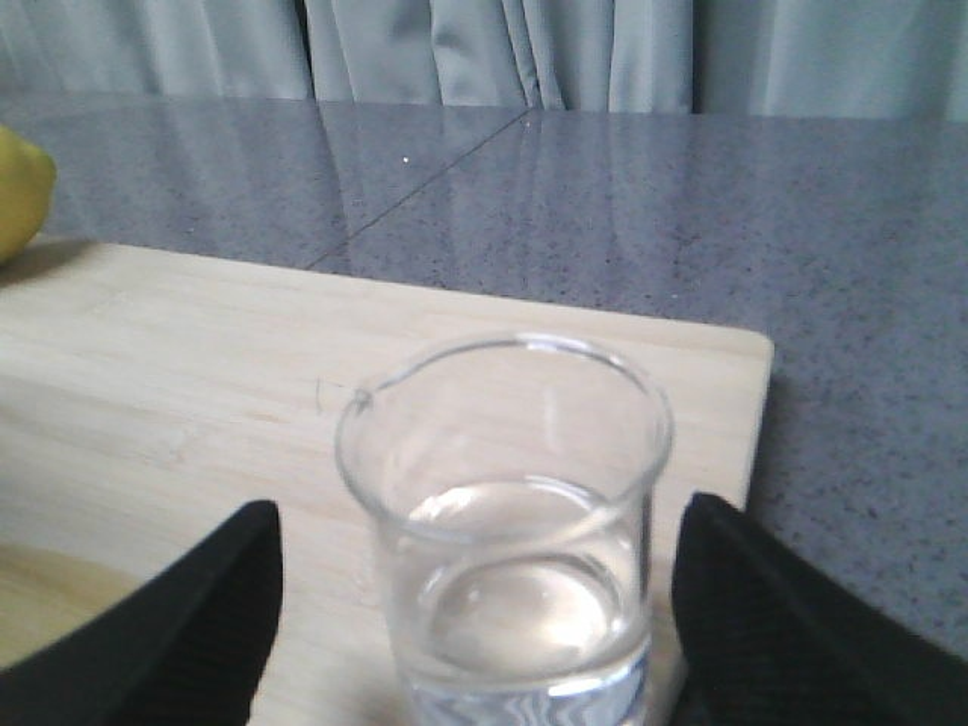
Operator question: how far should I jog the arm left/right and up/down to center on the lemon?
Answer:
Left by 189 millimeters and up by 30 millimeters
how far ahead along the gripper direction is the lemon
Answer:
219 millimeters
